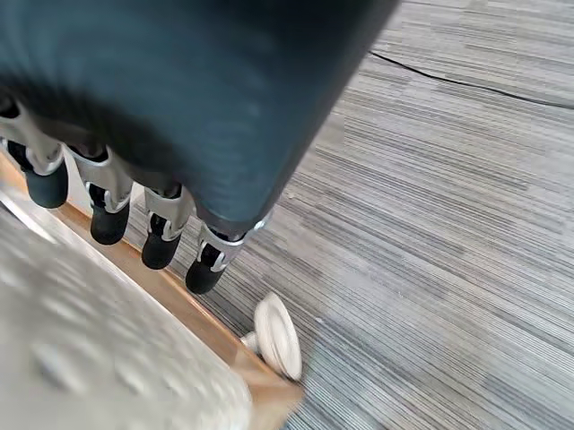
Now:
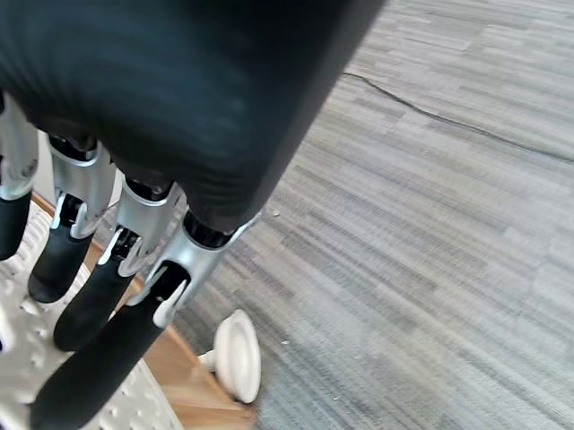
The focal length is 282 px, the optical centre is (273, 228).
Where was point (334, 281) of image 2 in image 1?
[361, 257]
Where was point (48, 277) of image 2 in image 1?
moved
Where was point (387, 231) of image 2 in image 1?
[408, 201]
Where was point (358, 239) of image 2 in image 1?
[379, 213]
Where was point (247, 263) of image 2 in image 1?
[270, 248]
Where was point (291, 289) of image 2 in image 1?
[319, 268]
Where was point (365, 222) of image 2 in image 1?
[384, 195]
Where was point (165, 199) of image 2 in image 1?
moved
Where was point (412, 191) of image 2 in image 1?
[428, 158]
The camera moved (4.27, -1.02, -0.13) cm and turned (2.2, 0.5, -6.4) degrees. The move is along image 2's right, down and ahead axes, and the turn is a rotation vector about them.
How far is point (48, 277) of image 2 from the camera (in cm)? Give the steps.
Match in image 1: it moved, so can't triangulate
Depth by eye ≈ 11.8 cm
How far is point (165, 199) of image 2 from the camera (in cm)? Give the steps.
Match in image 1: it moved, so can't triangulate
Depth by eye ≈ 9.6 cm
